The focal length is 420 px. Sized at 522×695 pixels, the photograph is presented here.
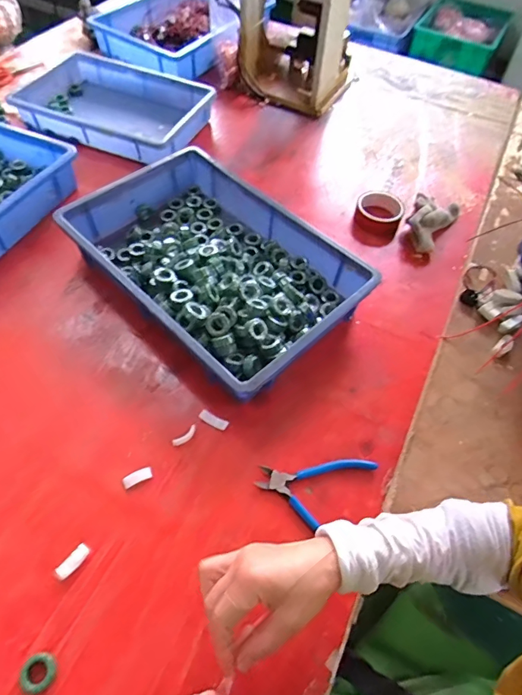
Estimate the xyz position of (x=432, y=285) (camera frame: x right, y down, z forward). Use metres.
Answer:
(0.294, -0.106, 0.723)

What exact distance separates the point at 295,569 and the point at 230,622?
0.067 m

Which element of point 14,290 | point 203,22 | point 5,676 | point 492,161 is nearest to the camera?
point 5,676

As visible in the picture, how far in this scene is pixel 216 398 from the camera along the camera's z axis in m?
0.580

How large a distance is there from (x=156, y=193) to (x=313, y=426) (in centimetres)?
50.5

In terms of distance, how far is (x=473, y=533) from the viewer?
39.1 cm

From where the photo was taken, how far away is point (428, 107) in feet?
3.380

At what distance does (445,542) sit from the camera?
390 mm

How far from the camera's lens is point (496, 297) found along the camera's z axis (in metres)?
0.668

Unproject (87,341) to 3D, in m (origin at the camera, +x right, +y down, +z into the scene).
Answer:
(-0.255, -0.008, 0.621)

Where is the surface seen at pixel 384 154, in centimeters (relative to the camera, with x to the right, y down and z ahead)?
(27.4, -42.9, 93.9)

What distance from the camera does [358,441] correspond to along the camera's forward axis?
1.854 feet

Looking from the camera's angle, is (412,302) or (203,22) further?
(203,22)

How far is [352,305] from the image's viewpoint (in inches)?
23.67

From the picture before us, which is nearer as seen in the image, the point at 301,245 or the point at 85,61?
the point at 301,245

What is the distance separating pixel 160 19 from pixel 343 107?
0.577 meters

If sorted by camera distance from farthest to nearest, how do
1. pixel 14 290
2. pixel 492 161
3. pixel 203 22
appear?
1. pixel 203 22
2. pixel 492 161
3. pixel 14 290

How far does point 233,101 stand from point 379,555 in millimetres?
1052

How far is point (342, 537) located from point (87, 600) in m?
0.280

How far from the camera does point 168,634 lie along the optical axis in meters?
0.437

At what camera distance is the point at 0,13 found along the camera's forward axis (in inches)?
45.33

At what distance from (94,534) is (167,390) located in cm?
19.4

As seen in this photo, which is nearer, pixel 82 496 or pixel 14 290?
pixel 82 496
